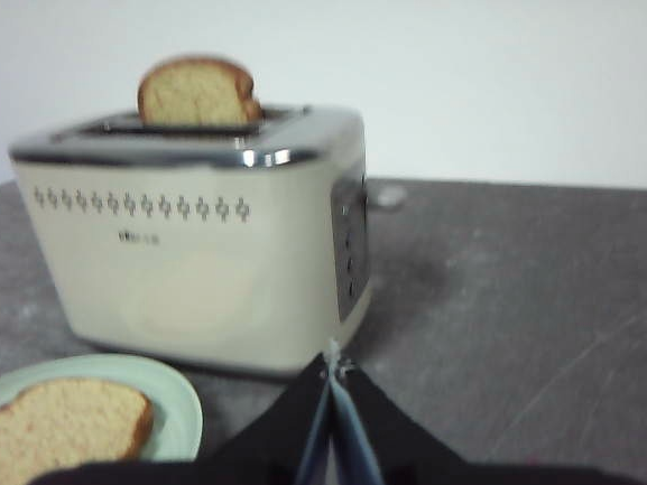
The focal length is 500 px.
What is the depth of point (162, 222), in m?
0.323
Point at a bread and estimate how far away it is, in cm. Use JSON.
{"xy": [193, 90], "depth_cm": 38.9}
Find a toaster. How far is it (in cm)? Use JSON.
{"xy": [203, 245], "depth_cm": 32.4}
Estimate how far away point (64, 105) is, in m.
0.872
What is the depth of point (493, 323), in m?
0.433
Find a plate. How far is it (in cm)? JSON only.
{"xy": [175, 437], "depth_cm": 33.0}
